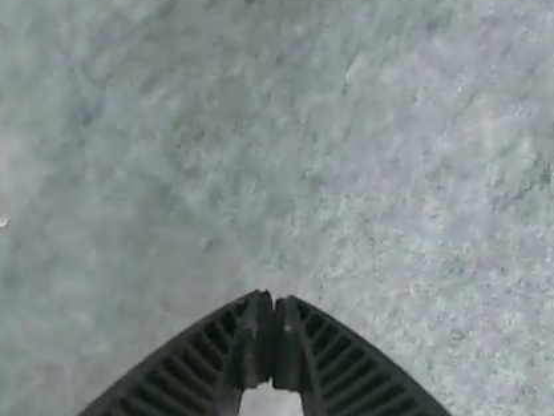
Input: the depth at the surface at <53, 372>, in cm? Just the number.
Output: 23.9
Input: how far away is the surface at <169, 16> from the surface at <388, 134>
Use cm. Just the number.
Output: 8.6
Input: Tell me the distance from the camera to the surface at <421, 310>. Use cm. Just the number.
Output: 22.9
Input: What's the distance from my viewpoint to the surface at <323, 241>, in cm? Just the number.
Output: 22.4
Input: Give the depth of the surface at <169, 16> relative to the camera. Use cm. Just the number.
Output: 20.9
